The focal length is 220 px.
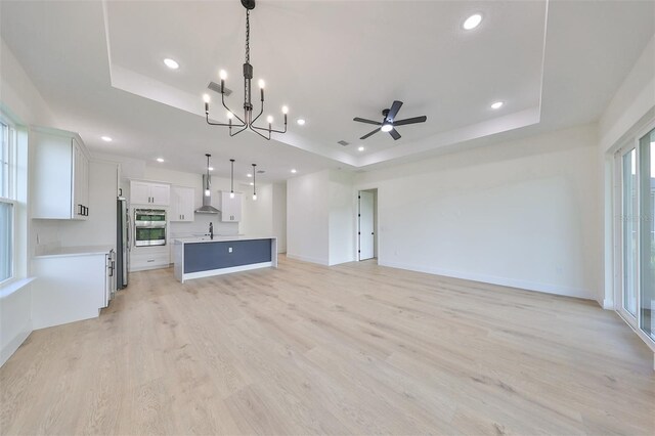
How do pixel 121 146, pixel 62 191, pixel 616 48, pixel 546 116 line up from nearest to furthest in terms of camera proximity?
pixel 616 48 < pixel 62 191 < pixel 546 116 < pixel 121 146

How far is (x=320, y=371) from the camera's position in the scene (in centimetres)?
192

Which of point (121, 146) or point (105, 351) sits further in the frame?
point (121, 146)

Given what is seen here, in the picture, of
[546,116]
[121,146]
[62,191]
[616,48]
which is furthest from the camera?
[121,146]

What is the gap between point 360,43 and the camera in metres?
2.33

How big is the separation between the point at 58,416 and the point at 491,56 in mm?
4834

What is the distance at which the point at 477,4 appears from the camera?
191 cm

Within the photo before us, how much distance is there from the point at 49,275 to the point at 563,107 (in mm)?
7051

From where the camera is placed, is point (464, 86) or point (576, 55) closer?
point (576, 55)

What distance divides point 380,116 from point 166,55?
3045mm

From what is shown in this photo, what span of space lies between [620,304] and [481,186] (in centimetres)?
261

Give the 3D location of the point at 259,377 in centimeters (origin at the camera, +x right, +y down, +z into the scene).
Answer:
(-56, 130, 184)

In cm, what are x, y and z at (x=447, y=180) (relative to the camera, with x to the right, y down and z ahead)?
(280, -87, 524)

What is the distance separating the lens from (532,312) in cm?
312

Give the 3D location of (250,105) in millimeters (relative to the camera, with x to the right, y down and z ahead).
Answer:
(-749, -1086, 2178)

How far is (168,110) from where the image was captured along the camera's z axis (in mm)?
3160

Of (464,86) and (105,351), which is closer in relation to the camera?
(105,351)

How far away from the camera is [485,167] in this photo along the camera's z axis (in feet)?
15.5

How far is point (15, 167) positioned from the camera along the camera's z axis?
246 centimetres

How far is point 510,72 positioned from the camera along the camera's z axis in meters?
2.76

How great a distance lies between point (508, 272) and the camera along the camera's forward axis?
4398mm

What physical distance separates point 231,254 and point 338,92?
4.38 m

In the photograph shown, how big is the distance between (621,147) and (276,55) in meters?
4.60
